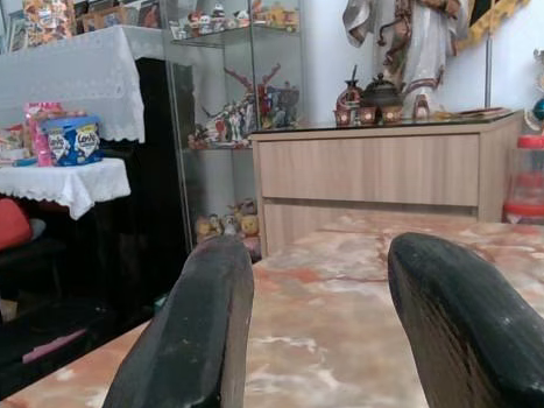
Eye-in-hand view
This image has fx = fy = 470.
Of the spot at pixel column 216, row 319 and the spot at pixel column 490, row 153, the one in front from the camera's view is the spot at pixel column 216, row 319.
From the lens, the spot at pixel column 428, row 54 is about 128.5 cm away.
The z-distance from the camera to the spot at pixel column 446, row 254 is 8.3 cm.
